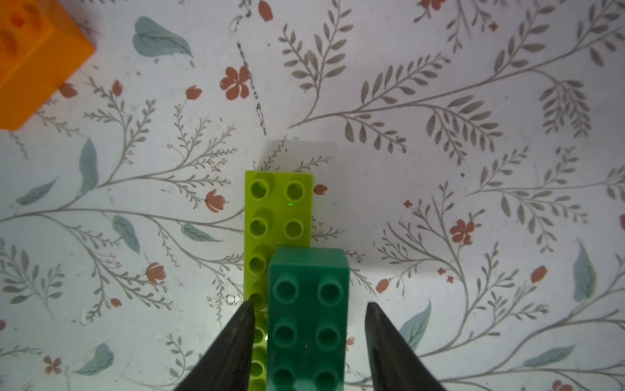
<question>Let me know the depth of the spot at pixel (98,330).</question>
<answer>Estimated at 5.2 inches.</answer>
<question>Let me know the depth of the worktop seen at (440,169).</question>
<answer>Estimated at 4.6 inches.</answer>
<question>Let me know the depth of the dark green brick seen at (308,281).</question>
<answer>Estimated at 3.2 inches.</answer>
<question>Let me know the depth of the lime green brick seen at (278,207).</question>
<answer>Estimated at 3.9 inches.</answer>
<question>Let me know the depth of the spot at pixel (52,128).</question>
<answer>Estimated at 4.8 inches.</answer>
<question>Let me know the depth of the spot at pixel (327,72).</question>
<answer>Estimated at 4.5 inches.</answer>
